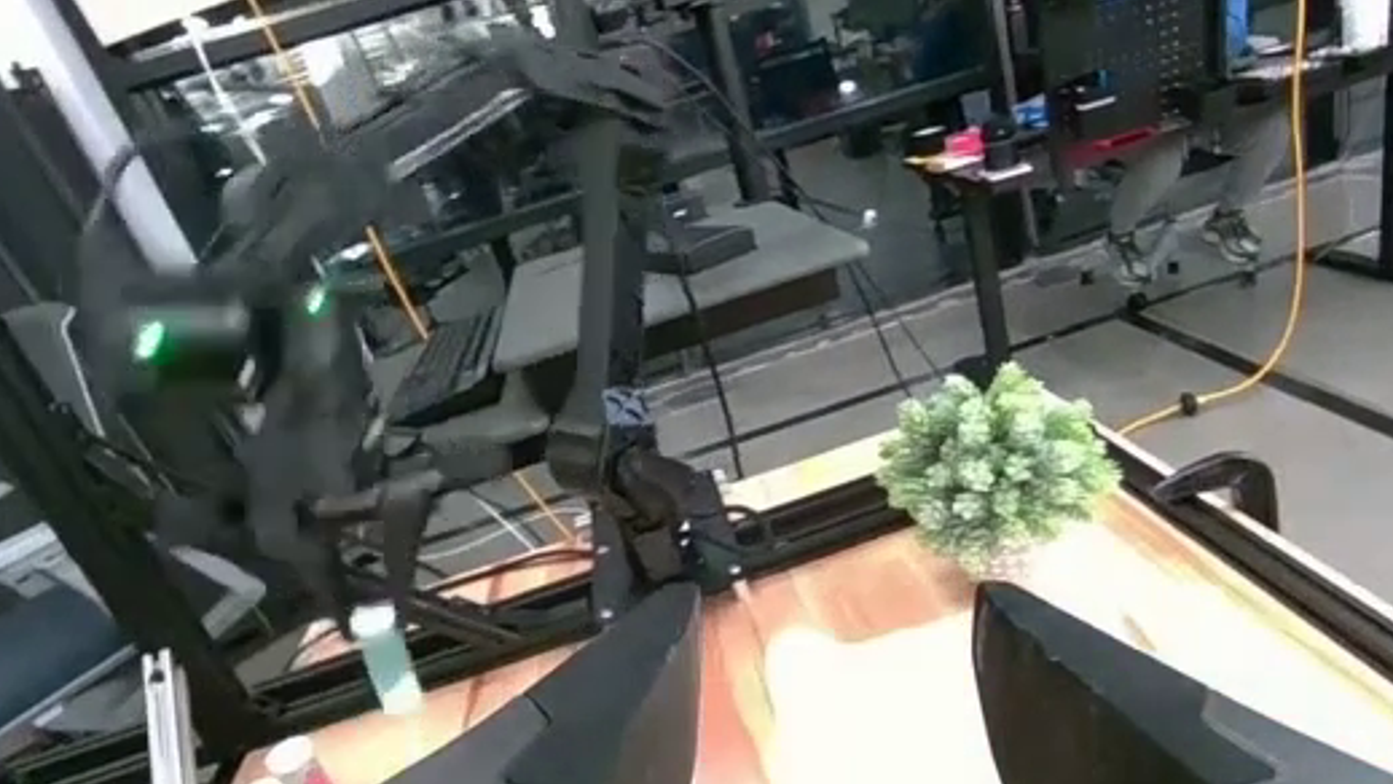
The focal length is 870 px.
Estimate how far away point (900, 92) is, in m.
3.440
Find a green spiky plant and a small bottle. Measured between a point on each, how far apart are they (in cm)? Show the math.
Green spiky plant: pixel (997, 468), depth: about 54.2 cm
Small bottle: pixel (369, 616), depth: about 52.1 cm
Gap in the image plane: about 39.3 cm
Depth gap = 54.2 - 52.1 = 2.1 cm
Total distance = sqrt(gap in the image plane^2 + depth gap^2) = sqrt(39.3^2 + 2.1^2) = 39.4 cm
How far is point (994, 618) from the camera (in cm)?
9.6
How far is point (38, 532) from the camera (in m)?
1.489
